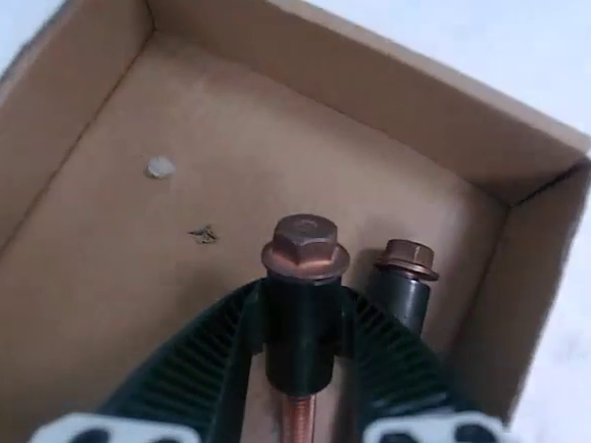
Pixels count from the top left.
[INFO] the point at x=436, y=397 camera range: 8 centimeters.
[INFO] sensor-to-black sleeve near x=298, y=337 distance: 12 centimeters.
[INFO] the copper bolt near x=304, y=249 to the point at x=292, y=55 dist: 7 centimeters.
[INFO] the point at x=435, y=187 camera distance: 16 centimeters.
[INFO] the copper bolt near x=304, y=249 depth value: 11 centimeters.
